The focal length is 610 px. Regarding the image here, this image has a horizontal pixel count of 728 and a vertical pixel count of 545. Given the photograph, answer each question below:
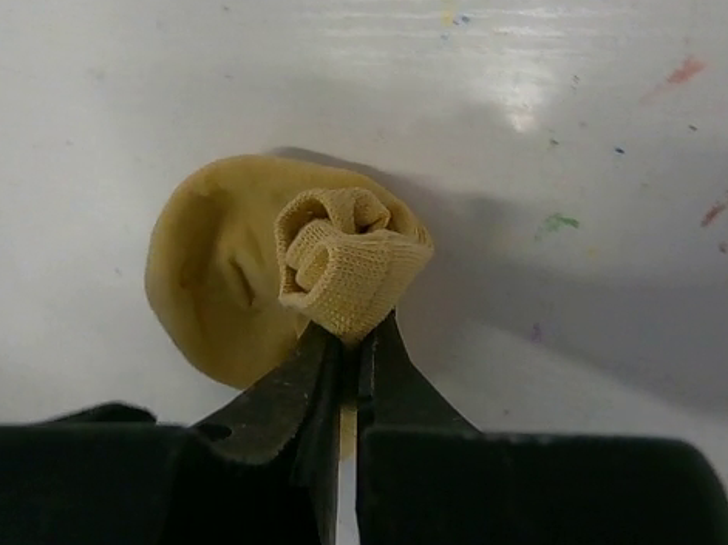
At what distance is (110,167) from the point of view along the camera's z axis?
0.205m

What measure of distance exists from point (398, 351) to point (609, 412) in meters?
0.068

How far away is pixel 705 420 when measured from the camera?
0.136 metres

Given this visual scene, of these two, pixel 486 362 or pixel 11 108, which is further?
pixel 11 108

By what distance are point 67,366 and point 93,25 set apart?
17.9 centimetres

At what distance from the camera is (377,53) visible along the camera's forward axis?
0.441ft

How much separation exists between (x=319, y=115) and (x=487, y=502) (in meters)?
0.130

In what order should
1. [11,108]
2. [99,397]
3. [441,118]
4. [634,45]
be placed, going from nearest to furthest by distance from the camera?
[634,45] < [441,118] < [11,108] < [99,397]

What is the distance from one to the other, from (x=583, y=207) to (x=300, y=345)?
66 millimetres

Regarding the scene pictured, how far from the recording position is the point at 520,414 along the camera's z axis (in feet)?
0.536

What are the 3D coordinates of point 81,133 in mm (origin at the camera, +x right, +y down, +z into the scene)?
(-95, -47, 204)

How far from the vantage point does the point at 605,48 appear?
0.110m

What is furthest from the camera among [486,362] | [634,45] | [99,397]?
[99,397]

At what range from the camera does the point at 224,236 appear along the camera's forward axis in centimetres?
16.1

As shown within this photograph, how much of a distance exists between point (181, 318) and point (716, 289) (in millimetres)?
129

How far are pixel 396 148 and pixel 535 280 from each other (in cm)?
4.5

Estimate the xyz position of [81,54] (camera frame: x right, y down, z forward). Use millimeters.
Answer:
(-87, -67, 185)

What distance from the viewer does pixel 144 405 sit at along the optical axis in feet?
0.896

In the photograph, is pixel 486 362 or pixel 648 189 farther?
pixel 486 362

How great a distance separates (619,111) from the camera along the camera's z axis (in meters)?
0.114

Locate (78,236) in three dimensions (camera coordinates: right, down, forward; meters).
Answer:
(-0.110, -0.014, 0.236)

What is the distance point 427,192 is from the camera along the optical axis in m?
0.145

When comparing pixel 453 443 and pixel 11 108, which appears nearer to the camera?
pixel 453 443
